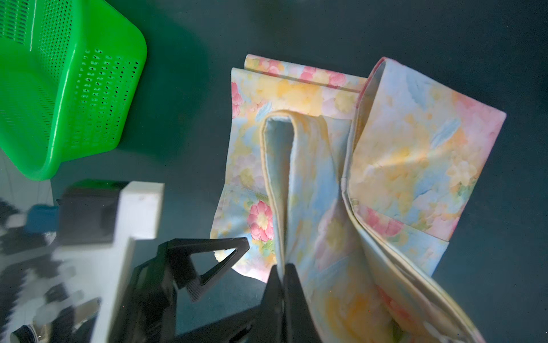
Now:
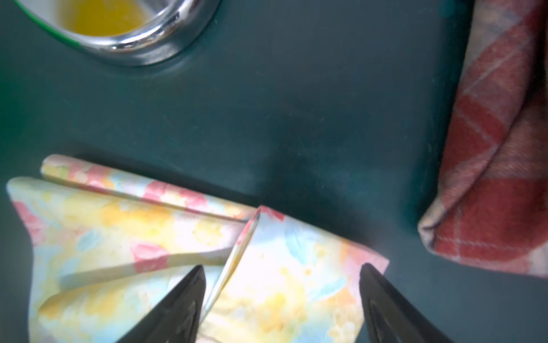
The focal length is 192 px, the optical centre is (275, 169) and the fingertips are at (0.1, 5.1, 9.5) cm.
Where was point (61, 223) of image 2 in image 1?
[251, 98]
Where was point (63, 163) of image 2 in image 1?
[256, 57]
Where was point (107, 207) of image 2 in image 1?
[281, 82]
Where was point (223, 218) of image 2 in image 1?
[355, 91]
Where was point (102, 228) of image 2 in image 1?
[275, 99]
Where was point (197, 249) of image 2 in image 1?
[335, 114]
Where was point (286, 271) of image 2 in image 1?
[412, 118]
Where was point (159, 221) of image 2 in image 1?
[311, 91]
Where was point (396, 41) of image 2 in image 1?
out of view
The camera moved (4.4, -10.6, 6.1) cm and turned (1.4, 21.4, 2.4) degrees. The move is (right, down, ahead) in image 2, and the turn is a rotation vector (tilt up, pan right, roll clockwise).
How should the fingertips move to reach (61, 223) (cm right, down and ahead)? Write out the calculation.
Same point in image 1: (251, 98)
Lens distortion: small, but non-square pixels can throw off triangulation
Depth ≈ 13.8 cm
Right of the camera ≈ -15.4 cm
Down from the camera ≈ 3.6 cm
Offset = (right, down, depth) - fingertips = (-15.4, 3.6, 13.8) - (0.1, 5.1, 9.5) = (-15.5, -1.5, 4.3) cm
Between the fingers? no
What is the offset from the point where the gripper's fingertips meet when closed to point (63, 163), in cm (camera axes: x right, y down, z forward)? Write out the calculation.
Same point in image 1: (256, 57)
Lens distortion: small, but non-square pixels can throw off triangulation
Depth ≈ 13.4 cm
Right of the camera = (x - centre x) · depth / focal length = (63 - 275) · 13.4 / 192 = -14.8 cm
Down from the camera = (y - centre y) · depth / focal length = (163 - 169) · 13.4 / 192 = -0.4 cm
Offset = (right, down, depth) - fingertips = (-14.8, -0.4, 13.4) - (0.1, 5.1, 9.5) = (-14.9, -5.5, 3.9) cm
Between the fingers? no
